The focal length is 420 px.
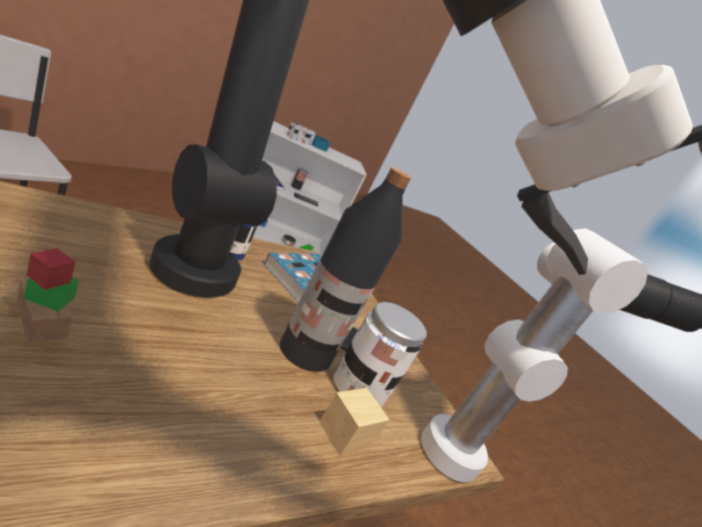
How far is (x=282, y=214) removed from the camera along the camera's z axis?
268.8 centimetres

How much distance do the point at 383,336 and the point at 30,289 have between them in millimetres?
410

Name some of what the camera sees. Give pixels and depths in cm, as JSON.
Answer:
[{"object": "jar", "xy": [381, 351], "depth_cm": 56.3}, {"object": "block", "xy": [51, 295], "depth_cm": 45.7}, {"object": "bottle", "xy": [346, 275], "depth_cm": 55.8}, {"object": "cube", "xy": [50, 268], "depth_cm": 43.8}]

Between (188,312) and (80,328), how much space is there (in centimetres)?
14.1

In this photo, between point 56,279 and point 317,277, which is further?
point 317,277

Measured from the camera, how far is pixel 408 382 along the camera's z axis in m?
0.716

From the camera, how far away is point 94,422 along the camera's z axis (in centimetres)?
41.1

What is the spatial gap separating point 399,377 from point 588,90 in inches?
17.72

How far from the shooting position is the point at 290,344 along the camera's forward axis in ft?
2.031

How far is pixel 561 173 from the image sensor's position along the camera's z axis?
0.830ft

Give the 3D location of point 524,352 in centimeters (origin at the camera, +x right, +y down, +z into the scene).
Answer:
(20.7, 10.6, 50.4)

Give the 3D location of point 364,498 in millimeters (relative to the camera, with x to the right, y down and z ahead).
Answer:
(15, 266, 478)

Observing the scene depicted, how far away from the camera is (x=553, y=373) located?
503 millimetres

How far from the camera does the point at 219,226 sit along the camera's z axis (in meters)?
0.631

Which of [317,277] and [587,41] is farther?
[317,277]

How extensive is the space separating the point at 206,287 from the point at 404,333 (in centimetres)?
31.0

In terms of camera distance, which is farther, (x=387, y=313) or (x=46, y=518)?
(x=387, y=313)

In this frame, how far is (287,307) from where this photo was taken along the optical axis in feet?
2.437
